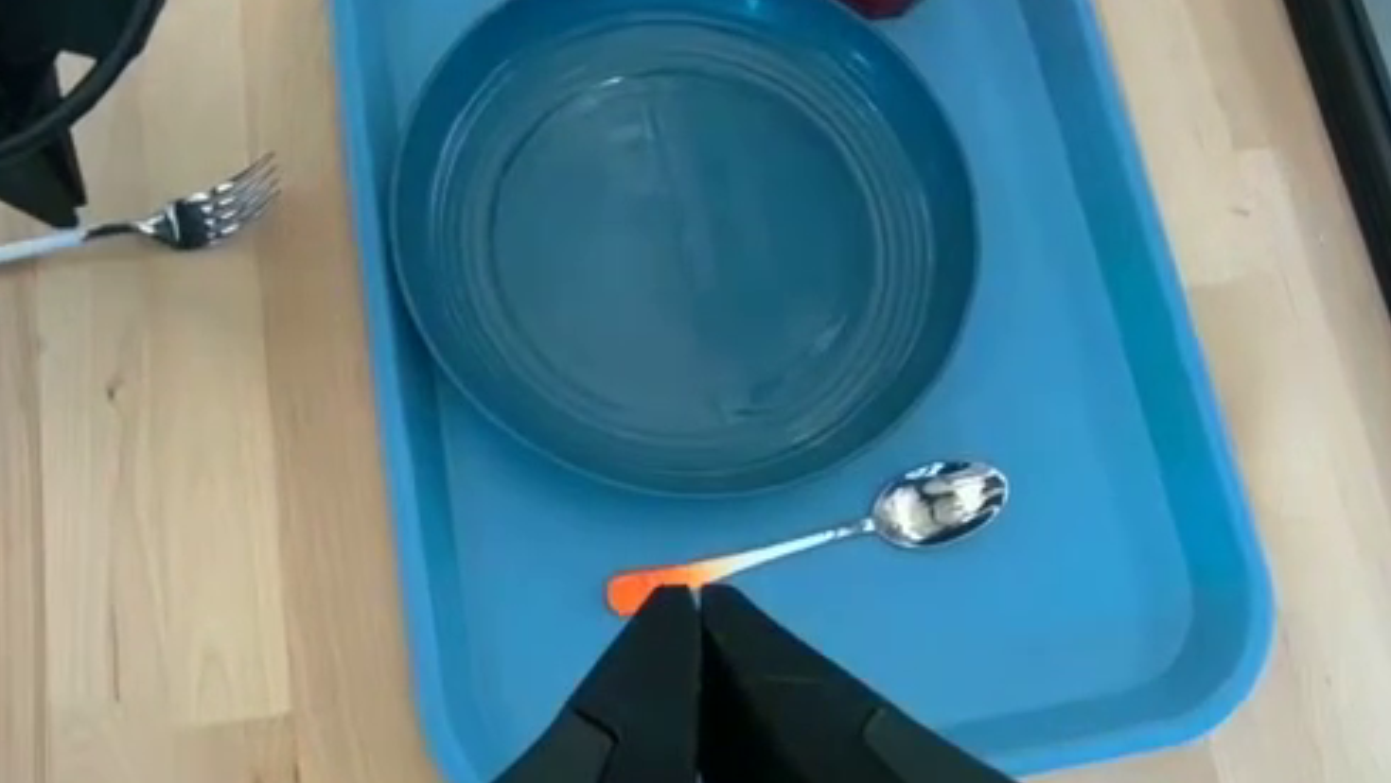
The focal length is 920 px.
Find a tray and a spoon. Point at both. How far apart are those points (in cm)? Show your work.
Tray: pixel (1065, 639), depth ≈ 39.1 cm
Spoon: pixel (941, 500), depth ≈ 38.6 cm
Gap in the image plane ≈ 8.2 cm
Depth gap = 39.1 - 38.6 = 0.5 cm
Straight-line distance = √(gap in the image plane² + depth gap²) = √(8.2² + 0.5²) = 8.2 cm
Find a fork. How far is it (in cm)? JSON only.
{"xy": [208, 217], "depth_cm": 39.8}
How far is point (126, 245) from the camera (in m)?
0.40
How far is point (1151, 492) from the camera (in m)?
0.41
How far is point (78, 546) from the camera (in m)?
0.37
